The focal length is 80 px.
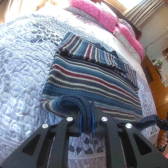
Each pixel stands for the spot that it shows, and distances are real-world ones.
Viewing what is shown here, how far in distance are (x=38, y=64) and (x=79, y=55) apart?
171 millimetres

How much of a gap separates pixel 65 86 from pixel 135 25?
202.5cm

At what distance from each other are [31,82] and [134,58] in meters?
1.165

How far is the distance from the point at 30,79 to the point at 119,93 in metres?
0.337

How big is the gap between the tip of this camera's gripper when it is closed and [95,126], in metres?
0.058

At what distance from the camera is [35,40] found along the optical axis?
23.4 cm

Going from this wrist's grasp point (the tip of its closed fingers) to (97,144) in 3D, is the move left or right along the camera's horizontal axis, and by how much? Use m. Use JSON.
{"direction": "right", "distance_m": 0.033}

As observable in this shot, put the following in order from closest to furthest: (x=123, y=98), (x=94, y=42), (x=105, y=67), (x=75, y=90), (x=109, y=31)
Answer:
1. (x=75, y=90)
2. (x=123, y=98)
3. (x=105, y=67)
4. (x=94, y=42)
5. (x=109, y=31)

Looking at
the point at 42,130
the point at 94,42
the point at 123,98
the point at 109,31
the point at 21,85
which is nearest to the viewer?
the point at 42,130

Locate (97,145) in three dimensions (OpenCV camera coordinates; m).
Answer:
(0.040, 0.183, 0.180)

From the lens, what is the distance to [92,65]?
0.332 metres

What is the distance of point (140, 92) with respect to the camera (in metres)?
0.509

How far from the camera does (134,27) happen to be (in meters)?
1.178

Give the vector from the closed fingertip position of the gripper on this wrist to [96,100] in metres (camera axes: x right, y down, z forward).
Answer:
(0.035, 0.016, 0.118)

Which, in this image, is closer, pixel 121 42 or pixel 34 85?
pixel 34 85

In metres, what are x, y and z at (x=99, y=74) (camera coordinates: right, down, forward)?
(0.062, -0.040, 0.313)

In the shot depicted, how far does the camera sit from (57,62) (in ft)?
0.815

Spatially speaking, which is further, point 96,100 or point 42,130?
point 96,100

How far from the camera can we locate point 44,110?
0.172 m

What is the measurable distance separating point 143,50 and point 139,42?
0.341 meters

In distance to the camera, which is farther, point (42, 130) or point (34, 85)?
point (34, 85)

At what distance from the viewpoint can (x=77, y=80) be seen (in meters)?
0.257

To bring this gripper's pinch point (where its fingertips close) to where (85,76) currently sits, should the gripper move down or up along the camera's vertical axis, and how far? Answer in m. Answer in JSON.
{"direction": "up", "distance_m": 0.061}

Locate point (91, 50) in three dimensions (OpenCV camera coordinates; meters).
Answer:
(0.038, -0.174, 0.383)

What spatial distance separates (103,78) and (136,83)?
34.2 cm

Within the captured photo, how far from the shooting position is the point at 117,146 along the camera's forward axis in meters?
0.042

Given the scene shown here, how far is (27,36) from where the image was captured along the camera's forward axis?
216mm
